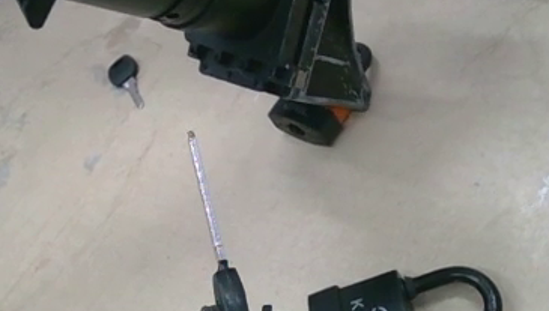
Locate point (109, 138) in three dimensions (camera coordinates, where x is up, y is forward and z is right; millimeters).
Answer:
(13, 514, -131)

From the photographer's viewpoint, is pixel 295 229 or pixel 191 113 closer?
pixel 295 229

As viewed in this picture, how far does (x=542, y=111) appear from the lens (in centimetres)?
34.9

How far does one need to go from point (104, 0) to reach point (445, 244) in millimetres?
204

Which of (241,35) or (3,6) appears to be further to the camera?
(3,6)

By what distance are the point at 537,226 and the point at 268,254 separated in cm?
15.0

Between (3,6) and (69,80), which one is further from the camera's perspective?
(3,6)

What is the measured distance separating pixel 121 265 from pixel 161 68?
0.554 feet

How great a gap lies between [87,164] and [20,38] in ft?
0.750

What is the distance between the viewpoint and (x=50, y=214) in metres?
0.504

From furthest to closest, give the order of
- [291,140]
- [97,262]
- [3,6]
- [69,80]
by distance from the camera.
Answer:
[3,6] → [69,80] → [97,262] → [291,140]

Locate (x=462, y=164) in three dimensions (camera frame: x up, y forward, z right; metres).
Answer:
(-0.005, 0.356, 0.101)

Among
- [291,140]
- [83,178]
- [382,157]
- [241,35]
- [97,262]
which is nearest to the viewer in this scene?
[241,35]

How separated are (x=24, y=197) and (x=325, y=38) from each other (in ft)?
0.995

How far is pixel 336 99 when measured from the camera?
38.5 centimetres

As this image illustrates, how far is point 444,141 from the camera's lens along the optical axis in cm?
36.8

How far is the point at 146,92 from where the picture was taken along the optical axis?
1.707ft

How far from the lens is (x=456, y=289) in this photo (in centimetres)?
32.1

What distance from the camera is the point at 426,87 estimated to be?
39.3 cm

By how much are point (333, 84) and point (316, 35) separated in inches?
2.26

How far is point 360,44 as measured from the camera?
1.428ft

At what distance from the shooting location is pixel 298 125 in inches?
15.75

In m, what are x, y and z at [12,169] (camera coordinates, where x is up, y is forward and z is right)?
(-0.012, 0.558, -0.226)
